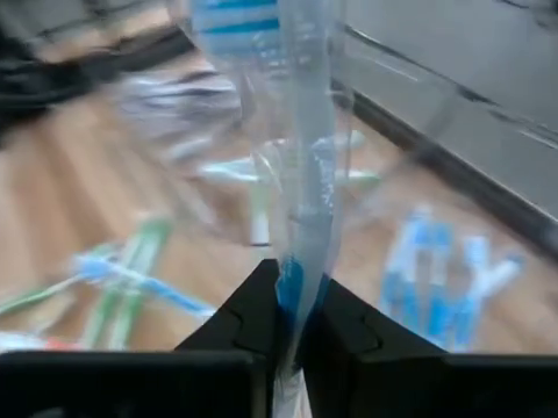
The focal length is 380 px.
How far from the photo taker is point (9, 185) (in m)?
0.42

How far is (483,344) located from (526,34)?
2.71 m

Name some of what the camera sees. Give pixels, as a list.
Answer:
- wrapped blue toothbrush (302,175)

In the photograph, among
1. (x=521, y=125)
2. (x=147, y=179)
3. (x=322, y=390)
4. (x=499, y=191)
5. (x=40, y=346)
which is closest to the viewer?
(x=322, y=390)

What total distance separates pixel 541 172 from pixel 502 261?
8.4 centimetres

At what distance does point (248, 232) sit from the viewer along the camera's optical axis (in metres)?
0.38

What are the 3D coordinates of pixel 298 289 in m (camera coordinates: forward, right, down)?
(0.082, 0.004, 0.017)

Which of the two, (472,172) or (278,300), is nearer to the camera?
(278,300)

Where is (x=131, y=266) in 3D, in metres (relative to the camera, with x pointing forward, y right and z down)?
(0.345, -0.138, 0.054)

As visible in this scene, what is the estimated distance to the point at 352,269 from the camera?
35.0 cm

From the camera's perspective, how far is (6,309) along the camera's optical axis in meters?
0.32

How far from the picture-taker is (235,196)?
1.332 ft

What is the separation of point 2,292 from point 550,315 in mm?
481

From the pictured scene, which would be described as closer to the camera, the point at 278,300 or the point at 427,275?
the point at 278,300

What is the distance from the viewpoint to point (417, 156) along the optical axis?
0.44 meters

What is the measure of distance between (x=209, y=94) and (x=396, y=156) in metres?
0.24

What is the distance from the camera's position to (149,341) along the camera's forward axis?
1.006 feet

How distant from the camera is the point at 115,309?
0.32m
